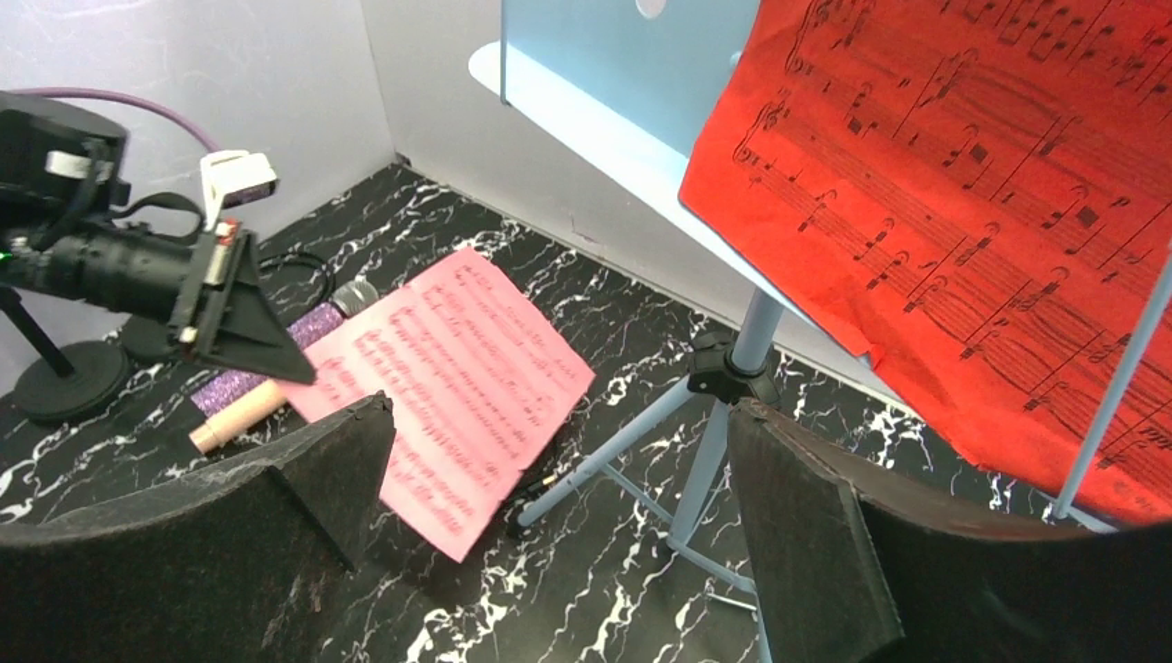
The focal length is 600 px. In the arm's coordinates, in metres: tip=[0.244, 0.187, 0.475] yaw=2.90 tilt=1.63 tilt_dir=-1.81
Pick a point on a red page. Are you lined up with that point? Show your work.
Red page: at (929, 173)
Where the gripper would land if lowered straight down: below the picture
Gap right in the picture: about 0.113 m
Gap up in the picture: about 0.071 m
Picture right, in the arm's axes = (cos(yaw), sin(yaw)) = (cos(2.90), sin(2.90)) = (-0.971, 0.239)
Picture up, in the arm's axes = (-sin(yaw), cos(yaw)) = (-0.239, -0.971)
Move = gap right * picture right + gap up * picture up = 0.113 * (-0.971, 0.239) + 0.071 * (-0.239, -0.971) = (-0.127, -0.042) m
New position = tip + move = (0.244, 0.187) + (-0.127, -0.042) = (0.117, 0.145) m
Length of the move = sqrt((-0.127)^2 + (-0.042)^2) = 0.134 m
Lined up (within 0.02 m)? 0.134 >= 0.02, so no
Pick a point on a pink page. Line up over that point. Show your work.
Pink page: at (454, 344)
Where the gripper would land if lowered straight down: below the picture
Gap right in the picture: about -0.098 m
Gap up in the picture: about 0.273 m
Picture right, in the arm's axes = (cos(yaw), sin(yaw)) = (cos(2.90), sin(2.90)) = (-0.971, 0.239)
Picture up, in the arm's axes = (-sin(yaw), cos(yaw)) = (-0.239, -0.971)
Move = gap right * picture right + gap up * picture up = -0.098 * (-0.971, 0.239) + 0.273 * (-0.239, -0.971) = (0.030, -0.289) m
New position = tip + move = (0.244, 0.187) + (0.030, -0.289) = (0.274, -0.102) m
Length of the move = sqrt(0.030^2 + (-0.289)^2) = 0.291 m
Lined up before moving (within 0.02 m)? 0.291 >= 0.02, so no
